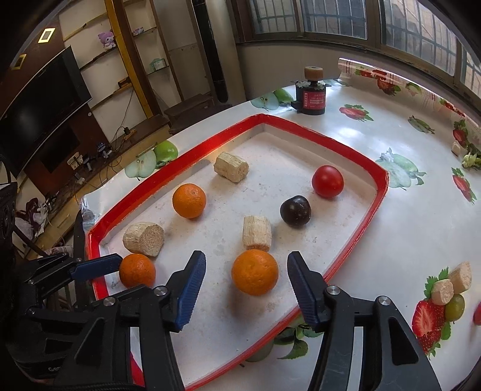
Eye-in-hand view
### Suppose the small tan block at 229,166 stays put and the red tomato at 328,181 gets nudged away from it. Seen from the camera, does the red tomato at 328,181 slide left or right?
Right

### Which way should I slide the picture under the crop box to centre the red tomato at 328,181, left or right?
Left

